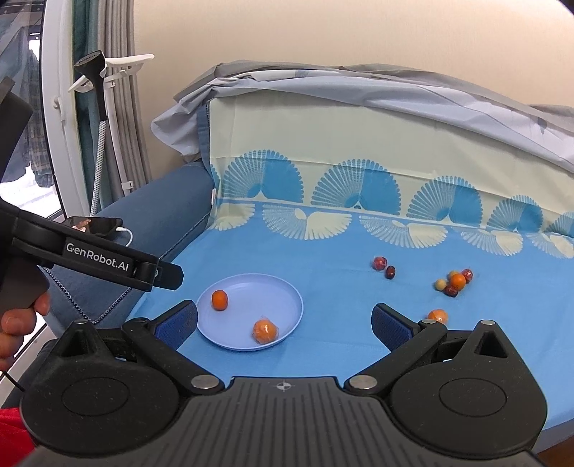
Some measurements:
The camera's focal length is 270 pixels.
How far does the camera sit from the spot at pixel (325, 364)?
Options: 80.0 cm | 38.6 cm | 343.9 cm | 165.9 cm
38.6 cm

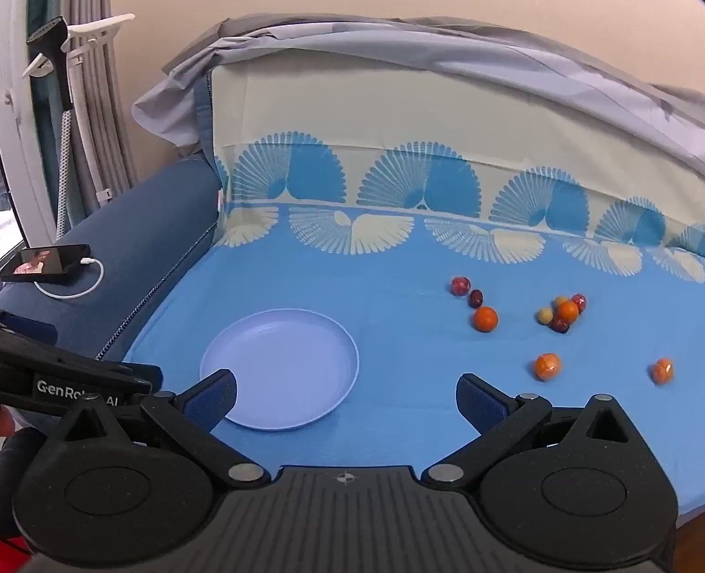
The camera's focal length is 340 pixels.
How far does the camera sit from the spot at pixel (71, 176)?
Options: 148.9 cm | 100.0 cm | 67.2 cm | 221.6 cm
67.2 cm

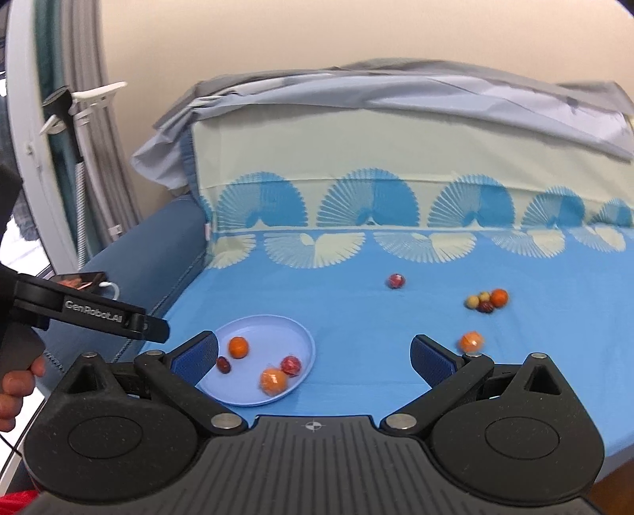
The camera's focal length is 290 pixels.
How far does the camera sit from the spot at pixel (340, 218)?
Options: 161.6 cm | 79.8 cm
79.8 cm

